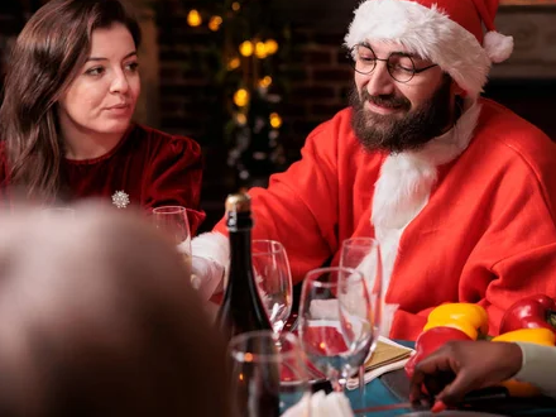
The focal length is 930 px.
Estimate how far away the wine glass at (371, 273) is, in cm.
134.4
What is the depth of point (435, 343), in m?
1.348
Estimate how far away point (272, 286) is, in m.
1.405
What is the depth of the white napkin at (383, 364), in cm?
137.5
